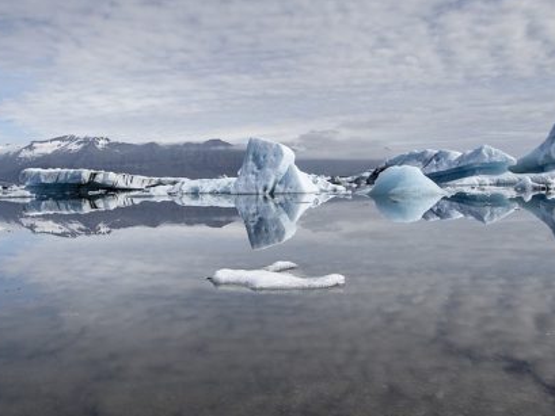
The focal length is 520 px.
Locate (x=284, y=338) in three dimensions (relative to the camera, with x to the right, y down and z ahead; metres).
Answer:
(0.05, 1.18, 4.88)

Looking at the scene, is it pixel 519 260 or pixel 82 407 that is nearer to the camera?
pixel 82 407

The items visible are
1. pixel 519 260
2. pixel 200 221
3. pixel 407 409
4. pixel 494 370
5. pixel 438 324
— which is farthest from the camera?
pixel 200 221

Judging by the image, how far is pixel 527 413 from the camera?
3382 mm

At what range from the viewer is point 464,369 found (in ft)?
13.6

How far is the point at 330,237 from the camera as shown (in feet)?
41.5

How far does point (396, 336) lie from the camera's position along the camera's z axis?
493 cm

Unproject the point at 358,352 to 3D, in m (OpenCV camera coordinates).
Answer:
(0.66, 1.20, 4.50)

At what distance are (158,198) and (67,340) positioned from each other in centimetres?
3320

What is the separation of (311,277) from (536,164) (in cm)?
4336

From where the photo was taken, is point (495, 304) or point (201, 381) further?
point (495, 304)

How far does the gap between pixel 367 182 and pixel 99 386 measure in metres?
54.5

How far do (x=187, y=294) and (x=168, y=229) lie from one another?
8.54 metres

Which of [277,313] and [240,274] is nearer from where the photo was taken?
[277,313]

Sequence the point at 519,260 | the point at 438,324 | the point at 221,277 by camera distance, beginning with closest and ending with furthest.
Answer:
the point at 438,324
the point at 221,277
the point at 519,260

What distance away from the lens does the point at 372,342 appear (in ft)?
15.6

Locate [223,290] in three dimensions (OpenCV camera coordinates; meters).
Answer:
(-0.73, 1.08, 6.89)

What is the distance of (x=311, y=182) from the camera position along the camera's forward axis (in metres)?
39.3

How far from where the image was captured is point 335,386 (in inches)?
150

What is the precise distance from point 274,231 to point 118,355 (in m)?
10.1

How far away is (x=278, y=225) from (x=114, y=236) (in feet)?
16.5

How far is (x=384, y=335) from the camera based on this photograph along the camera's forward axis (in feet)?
16.3

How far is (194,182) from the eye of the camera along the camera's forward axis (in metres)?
43.9
